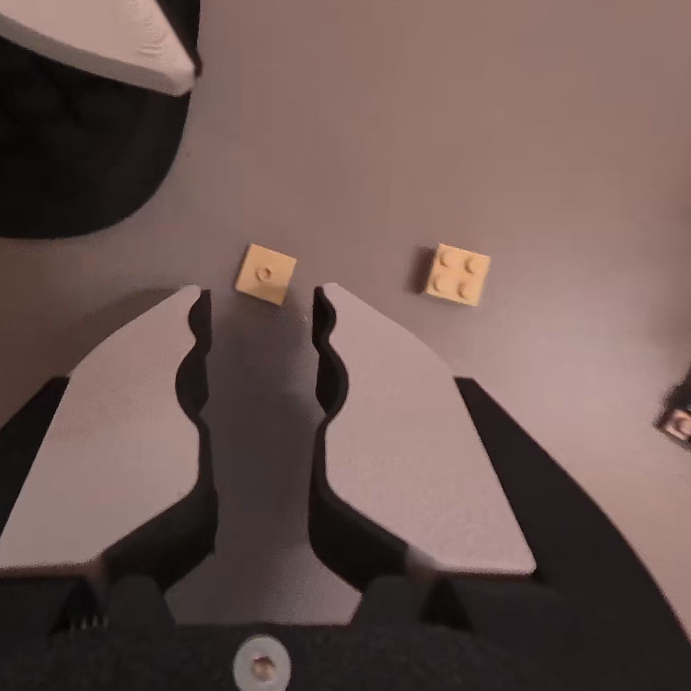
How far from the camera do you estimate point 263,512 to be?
0.17 metres

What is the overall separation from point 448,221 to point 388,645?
138 millimetres

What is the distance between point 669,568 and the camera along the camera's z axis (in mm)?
180

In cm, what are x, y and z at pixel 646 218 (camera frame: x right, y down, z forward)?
(9.3, -4.2, 17.5)

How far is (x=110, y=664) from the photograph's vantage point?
0.05 metres

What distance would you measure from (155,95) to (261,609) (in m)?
0.17

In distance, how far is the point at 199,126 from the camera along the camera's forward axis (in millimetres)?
157

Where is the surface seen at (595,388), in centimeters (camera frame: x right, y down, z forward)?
(7.7, 1.3, 17.5)

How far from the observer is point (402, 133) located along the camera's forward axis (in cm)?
16.5

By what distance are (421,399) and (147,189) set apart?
0.12 meters

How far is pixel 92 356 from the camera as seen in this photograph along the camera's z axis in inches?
3.62

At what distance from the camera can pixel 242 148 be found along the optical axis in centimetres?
15.9

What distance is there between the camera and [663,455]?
0.18 metres

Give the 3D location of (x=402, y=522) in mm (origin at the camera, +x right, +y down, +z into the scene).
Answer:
(7, 24, 71)

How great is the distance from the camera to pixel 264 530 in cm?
16.5

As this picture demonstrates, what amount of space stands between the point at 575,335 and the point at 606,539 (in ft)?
0.36
